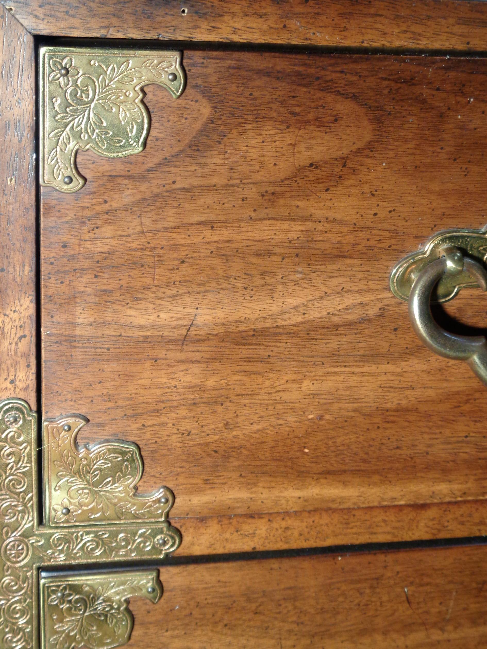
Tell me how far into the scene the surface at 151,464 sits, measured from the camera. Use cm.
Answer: 26.6
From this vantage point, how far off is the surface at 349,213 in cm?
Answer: 25.9
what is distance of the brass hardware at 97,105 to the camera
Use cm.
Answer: 24.8
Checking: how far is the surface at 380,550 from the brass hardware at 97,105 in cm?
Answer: 18.4
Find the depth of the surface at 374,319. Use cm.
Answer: 26.6
